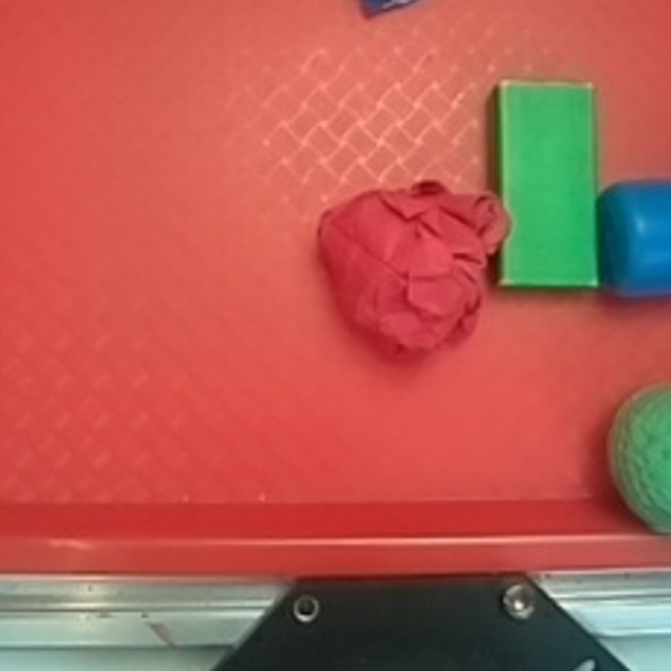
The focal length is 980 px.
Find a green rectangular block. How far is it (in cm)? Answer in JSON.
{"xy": [548, 186], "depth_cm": 29.5}
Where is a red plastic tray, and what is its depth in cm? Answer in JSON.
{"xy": [30, 275], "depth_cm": 30.2}
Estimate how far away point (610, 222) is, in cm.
28.8
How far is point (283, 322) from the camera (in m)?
0.301
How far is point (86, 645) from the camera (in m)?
0.288
